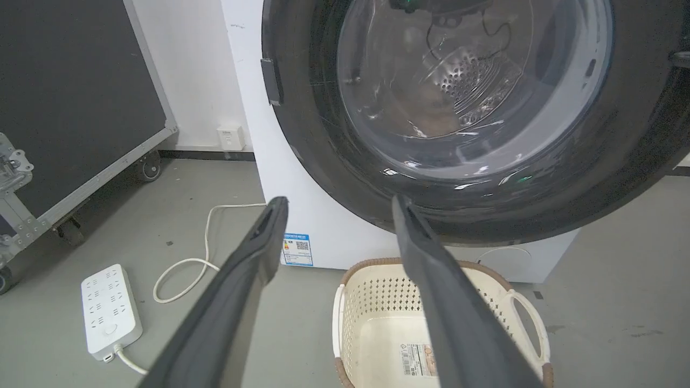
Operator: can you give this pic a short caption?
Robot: laundry basket in front of a washing machine
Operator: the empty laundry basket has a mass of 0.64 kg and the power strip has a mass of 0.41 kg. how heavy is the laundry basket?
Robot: the laundry basket has a mass of 0.64 kg.
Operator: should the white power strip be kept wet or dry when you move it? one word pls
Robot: dry
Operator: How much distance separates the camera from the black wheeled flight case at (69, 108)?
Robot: The camera sees the black wheeled flight case at (69, 108) at a depth of 26.9 inches.
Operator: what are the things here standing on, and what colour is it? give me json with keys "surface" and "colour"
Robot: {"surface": "floor", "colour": "grey"}
